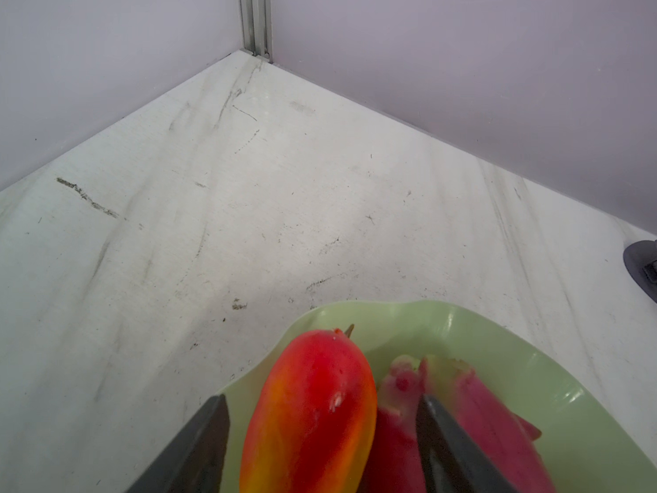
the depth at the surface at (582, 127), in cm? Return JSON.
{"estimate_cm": 34.4}

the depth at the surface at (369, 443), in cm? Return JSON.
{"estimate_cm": 11.3}

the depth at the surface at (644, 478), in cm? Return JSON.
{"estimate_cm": 13.3}

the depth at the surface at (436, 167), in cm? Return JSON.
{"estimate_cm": 33.1}

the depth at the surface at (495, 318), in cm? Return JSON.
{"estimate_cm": 23.8}

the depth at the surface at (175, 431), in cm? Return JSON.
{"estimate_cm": 17.4}

